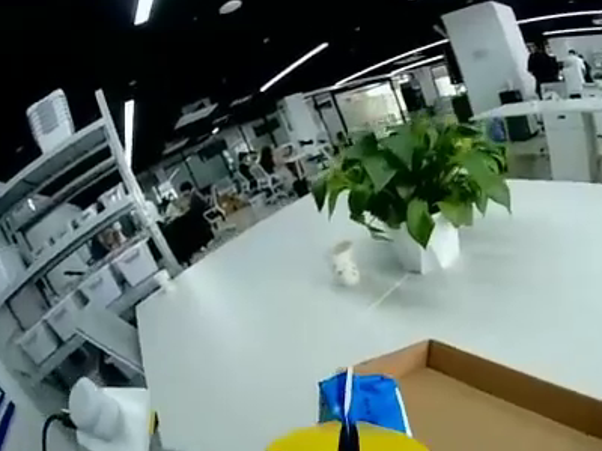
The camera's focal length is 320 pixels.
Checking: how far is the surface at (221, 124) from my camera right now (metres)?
6.264 metres

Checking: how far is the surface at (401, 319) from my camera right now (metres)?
0.511 metres

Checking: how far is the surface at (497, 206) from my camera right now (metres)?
0.752 metres

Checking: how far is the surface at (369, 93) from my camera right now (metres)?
5.839 metres

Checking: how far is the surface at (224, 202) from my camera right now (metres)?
5.744 metres

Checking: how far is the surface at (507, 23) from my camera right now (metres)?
3.653 metres

